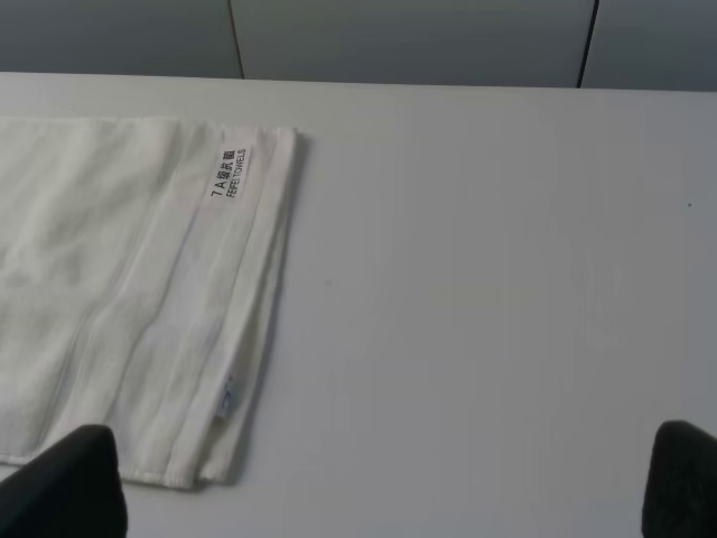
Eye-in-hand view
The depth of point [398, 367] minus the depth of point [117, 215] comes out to -10.1 centimetres.
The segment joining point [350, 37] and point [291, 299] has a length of 39.5 centimetres.
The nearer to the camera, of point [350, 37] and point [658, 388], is point [658, 388].
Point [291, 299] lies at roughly 47.7 centimetres from the camera.
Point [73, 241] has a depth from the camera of 51.8 centimetres.
